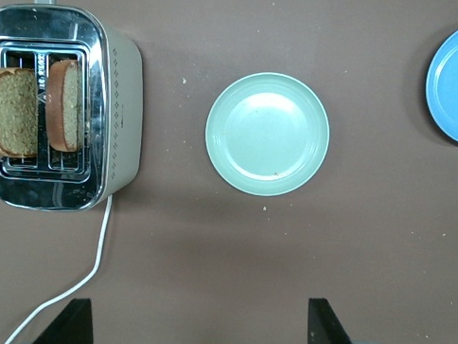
<question>How far ahead, along the approach direction, is the slice @ (6, 99) from the gripper fingers? A rough figure will do.</question>
<answer>approx. 26 cm</answer>
<question>how far left-right is the toaster @ (28, 35) relative to the hand
A rough figure will do.</question>
<answer>22 cm left</answer>
<question>What left-right and up-down translation of the end effector aligns it with the slice @ (6, 99), leaving depth alone? A rough figure will do.</question>
<answer>24 cm left / 12 cm up</answer>
